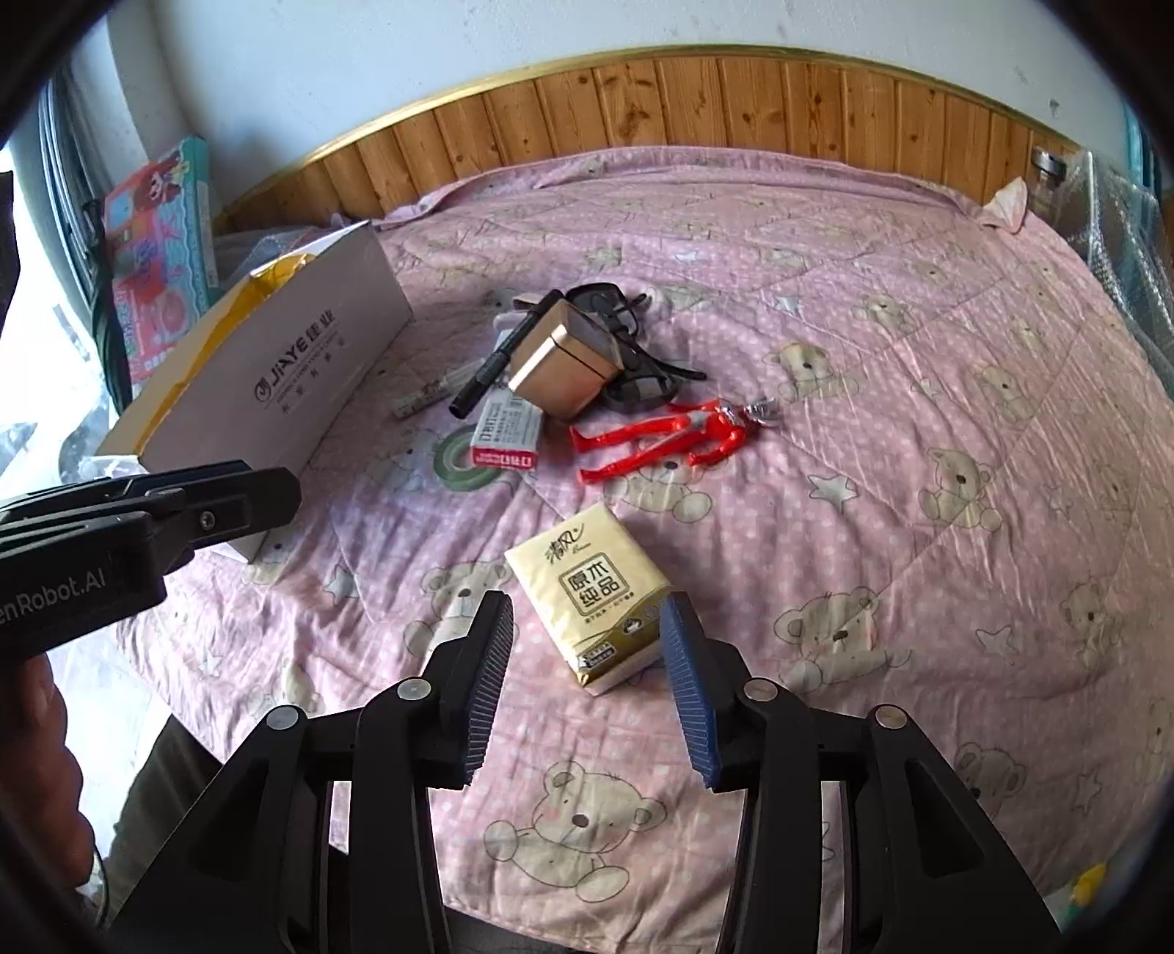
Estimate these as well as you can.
Estimate the physical length of the tan packet at (596, 591) from the picture. Give it in centimeters.
Answer:
6.9 cm.
The tan packet at (596, 591) — how wide is it in reality, in centimeters?
Answer:
4.7 cm.
Checking: how far is the pink bear-print quilt at (947, 538) from my camera right now, in centimeters?
Answer:
17.9 cm.
How far does the camera sit from the tan packet at (596, 591), in centimeters?
Answer:
16.8 cm.
